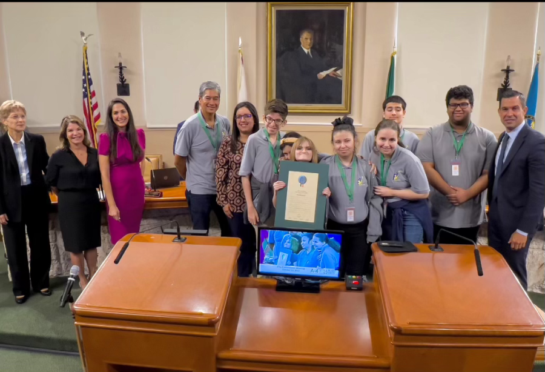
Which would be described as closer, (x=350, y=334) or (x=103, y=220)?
(x=350, y=334)

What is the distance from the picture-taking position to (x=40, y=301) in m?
3.32

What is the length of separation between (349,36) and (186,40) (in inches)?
86.6

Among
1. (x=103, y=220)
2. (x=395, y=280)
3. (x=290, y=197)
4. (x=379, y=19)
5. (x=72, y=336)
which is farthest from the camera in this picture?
(x=379, y=19)

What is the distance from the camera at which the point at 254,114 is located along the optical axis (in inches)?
111

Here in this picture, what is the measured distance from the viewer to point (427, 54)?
5500mm

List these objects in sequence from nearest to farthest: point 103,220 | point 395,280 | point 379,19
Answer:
point 395,280, point 103,220, point 379,19

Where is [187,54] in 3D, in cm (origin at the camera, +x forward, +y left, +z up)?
(566, 116, 180)

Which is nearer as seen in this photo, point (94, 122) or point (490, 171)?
point (490, 171)

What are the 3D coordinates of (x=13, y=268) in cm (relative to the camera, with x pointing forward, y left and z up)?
(325, 203, -64)

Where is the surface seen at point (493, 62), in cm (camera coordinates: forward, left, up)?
(538, -287, 160)

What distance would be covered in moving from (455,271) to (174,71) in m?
5.00

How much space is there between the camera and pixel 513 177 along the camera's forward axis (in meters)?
2.40

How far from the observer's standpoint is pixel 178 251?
1.72 m

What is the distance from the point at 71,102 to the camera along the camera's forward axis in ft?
18.7

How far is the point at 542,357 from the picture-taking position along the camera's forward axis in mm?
1879

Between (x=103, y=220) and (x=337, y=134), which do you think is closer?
(x=337, y=134)

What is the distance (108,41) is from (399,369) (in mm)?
5600

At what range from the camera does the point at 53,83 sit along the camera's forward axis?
561 cm

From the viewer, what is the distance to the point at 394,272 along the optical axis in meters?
1.55

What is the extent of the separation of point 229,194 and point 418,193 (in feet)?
4.12

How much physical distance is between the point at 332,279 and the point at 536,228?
1.39 m

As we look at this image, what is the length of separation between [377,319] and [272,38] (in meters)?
4.70
